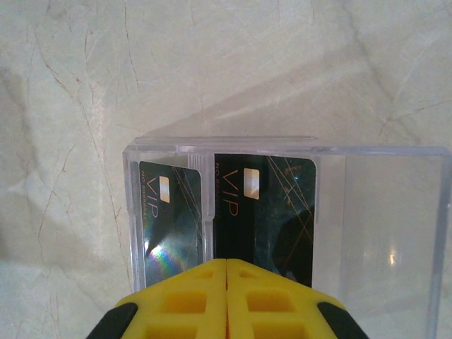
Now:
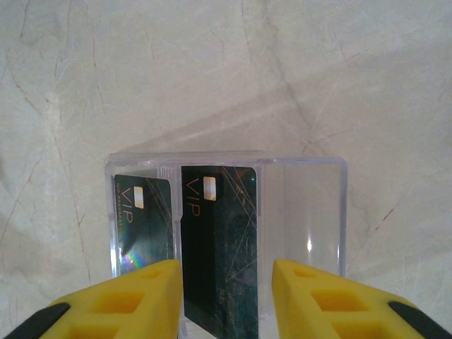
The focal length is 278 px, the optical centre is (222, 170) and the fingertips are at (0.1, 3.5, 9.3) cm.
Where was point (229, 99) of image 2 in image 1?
[286, 69]
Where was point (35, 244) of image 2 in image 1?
[72, 238]
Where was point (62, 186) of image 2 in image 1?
[97, 176]
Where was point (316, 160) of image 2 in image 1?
[405, 151]
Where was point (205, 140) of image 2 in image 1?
[257, 120]
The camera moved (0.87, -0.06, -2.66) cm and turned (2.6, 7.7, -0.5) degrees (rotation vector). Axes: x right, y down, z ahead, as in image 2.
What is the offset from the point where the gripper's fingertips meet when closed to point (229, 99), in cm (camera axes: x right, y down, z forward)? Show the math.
In image 1: (286, 69)
Lens distortion: small
Corrected for the turn = (286, 69) rotated by (-2.6, -7.7, 0.5) degrees = (248, 85)
Disparity in x = 248 − 229 = 19 px
Pixels from centre = 248 − 222 = 26 px
Depth = (focal length × move right − pixels from centre × move ahead) / disparity = (278 × 0.87 − 26 × (-2.66)) / 19 = (241.86 − (-69.16)) / 19 = 311.02 / 19 = 16.4 cm
Right of the camera = (x − centre x) × depth / focal length = (229 − 222) × 16.4 / 278 = 0.4 cm
Down from the camera = (y − centre y) × depth / focal length = (99 − 170) × 16.4 / 278 = -4.2 cm
Offset = (right, down, depth) − fingertips = (0.4, -4.2, 16.4) − (0.1, 3.5, 9.3) = (0.3, -7.7, 7.1) cm
Between the fingers? no
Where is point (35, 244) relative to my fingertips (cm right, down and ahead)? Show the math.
In image 1: (72, 238)
Lens distortion: small
Corrected for the turn = (72, 238) rotated by (-2.6, -7.7, 0.5) degrees = (16, 257)
Disparity in x = 16 − 35 = -19 px
Pixels from centre = 16 − 222 = -206 px
Depth = (focal length × move right − pixels from centre × move ahead) / disparity = (278 × 0.87 − (-206) × (-2.66)) / (-19) = (241.86 − 547.96) / (-19) = -306.1 / (-19) = 16.1 cm
Right of the camera ≈ -11.0 cm
Down from the camera ≈ 4.3 cm
Offset = (right, down, depth) − fingertips = (-11.0, 4.3, 16.1) − (0.1, 3.5, 9.3) = (-11.1, 0.8, 6.8) cm
Between the fingers? no
